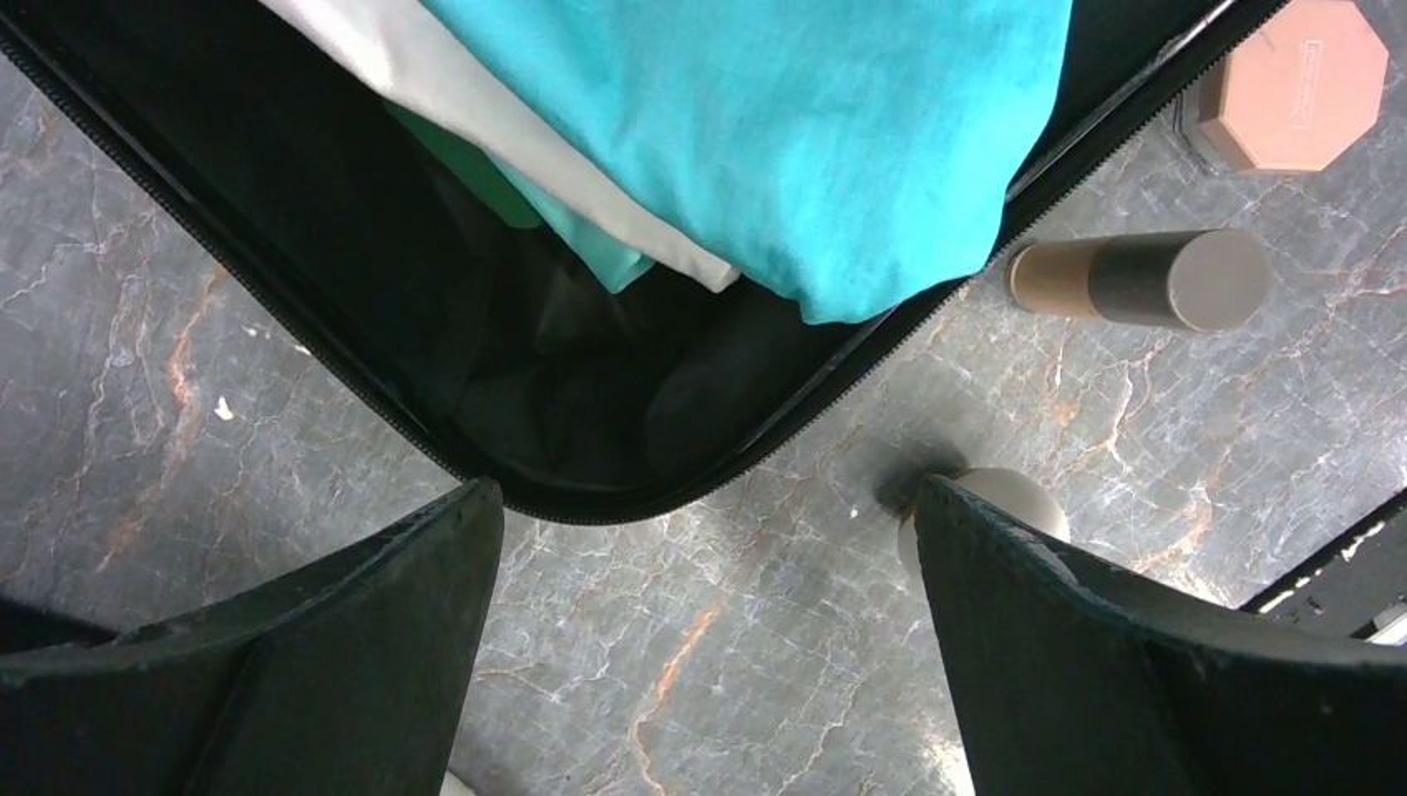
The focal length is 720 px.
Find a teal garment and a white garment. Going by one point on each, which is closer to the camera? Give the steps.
Teal garment: pixel (520, 203), depth: about 26.2 cm
White garment: pixel (384, 37), depth: about 20.8 cm
Compare the depths: 20.8 < 26.2
Closer: white garment
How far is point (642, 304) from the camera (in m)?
0.304
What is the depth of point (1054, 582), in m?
0.089
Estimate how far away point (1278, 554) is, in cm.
34.1
